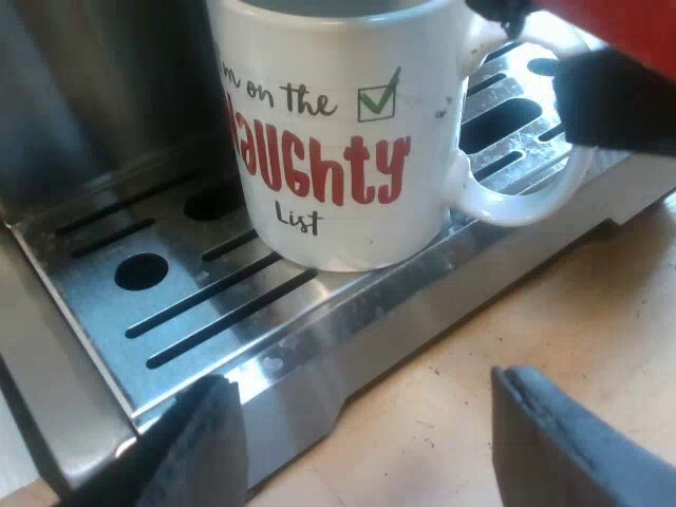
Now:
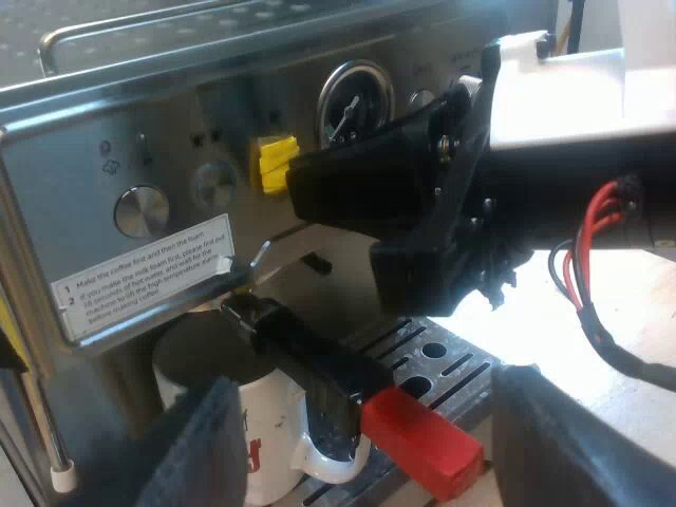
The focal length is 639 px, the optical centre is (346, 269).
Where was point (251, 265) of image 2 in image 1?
out of view
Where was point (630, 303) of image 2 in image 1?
out of view
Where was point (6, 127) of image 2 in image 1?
out of view
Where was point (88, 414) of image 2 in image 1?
out of view
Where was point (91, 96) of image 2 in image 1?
out of view
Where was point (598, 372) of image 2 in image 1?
out of view
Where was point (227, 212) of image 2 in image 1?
out of view
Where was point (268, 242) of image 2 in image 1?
out of view
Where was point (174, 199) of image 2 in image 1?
out of view
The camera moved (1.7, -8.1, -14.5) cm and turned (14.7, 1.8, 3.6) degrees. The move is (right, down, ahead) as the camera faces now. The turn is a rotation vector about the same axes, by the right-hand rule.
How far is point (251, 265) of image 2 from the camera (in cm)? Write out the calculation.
Match in image 1: out of view, so can't triangulate
Depth by eye ≈ 27.3 cm
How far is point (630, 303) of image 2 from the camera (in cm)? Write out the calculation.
Match in image 1: out of view, so can't triangulate
Depth by eye ≈ 62.5 cm
